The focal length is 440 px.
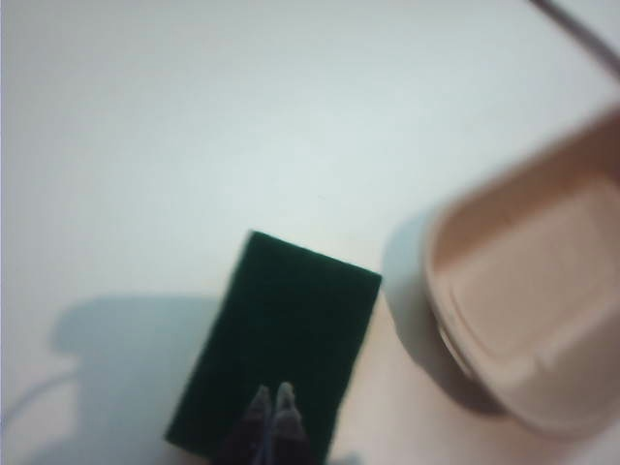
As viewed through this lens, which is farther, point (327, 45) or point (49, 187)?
point (327, 45)

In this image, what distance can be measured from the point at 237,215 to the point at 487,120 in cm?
16.2

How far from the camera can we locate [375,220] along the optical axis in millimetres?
243

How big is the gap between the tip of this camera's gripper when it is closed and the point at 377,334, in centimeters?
6.1

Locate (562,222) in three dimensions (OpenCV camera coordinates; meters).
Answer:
(0.142, -0.007, 0.255)

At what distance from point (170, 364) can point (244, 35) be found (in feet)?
0.639

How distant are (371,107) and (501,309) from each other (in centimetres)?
13.7

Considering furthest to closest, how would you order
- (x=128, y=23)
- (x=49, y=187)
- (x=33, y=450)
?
(x=128, y=23) > (x=49, y=187) > (x=33, y=450)

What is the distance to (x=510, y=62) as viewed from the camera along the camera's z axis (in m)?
0.282

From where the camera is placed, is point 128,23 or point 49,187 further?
point 128,23

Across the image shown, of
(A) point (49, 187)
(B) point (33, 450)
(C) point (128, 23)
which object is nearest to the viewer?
(B) point (33, 450)

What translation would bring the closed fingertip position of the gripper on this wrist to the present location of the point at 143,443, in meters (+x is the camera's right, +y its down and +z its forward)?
(-0.058, 0.008, -0.022)

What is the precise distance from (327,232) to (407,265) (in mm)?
47

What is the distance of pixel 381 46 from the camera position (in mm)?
276

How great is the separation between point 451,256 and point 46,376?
0.204 meters

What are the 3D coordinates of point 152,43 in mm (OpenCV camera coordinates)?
(-97, -113, 261)

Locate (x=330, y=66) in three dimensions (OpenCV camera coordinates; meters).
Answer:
(0.009, -0.103, 0.268)

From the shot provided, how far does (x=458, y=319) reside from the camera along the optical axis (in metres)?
0.230

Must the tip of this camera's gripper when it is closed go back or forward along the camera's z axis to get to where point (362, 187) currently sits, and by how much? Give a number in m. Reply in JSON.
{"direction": "forward", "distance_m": 0.029}

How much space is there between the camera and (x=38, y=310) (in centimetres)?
20.7

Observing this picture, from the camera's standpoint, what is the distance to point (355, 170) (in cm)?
25.0

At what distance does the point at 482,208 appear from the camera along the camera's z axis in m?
0.225

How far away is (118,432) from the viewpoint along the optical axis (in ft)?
0.642

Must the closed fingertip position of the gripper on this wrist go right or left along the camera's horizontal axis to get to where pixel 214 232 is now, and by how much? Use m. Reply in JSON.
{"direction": "left", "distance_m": 0.035}

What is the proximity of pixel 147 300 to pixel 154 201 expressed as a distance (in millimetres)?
53

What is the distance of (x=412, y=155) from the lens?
0.843 ft

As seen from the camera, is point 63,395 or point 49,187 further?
point 49,187
